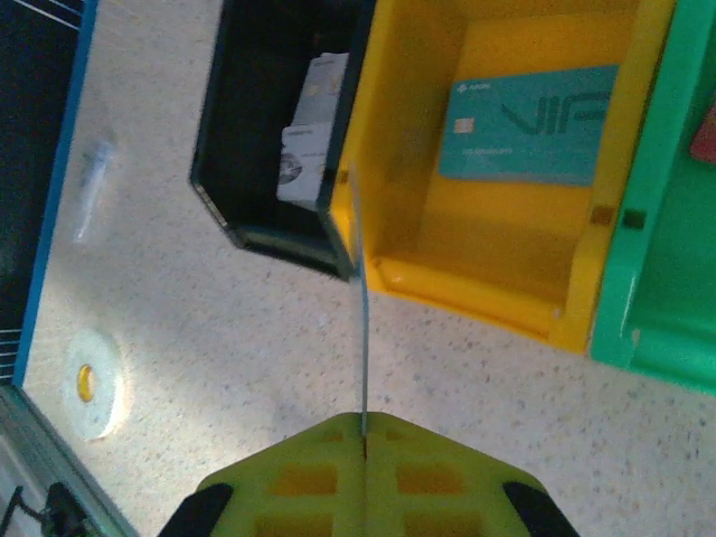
Input: Distance of the spot at (66, 314) from the lens?
Output: 53.9 centimetres
Input: Which of the two, the spot at (176, 115) or the spot at (307, 344), is further from the camera?
Output: the spot at (176, 115)
Input: Estimate the distance from the camera to the spot at (566, 60).
Output: 22.6 centimetres
Input: How far away does the spot at (637, 24) sit from the point where this was shot?
Output: 14.6 centimetres
Input: How much more remote from the camera is the spot at (44, 348) than the spot at (429, 217)?
Output: 30.7 centimetres
Input: Say how far the spot at (44, 348) is from the spot at (637, 24).
Output: 68.5 centimetres
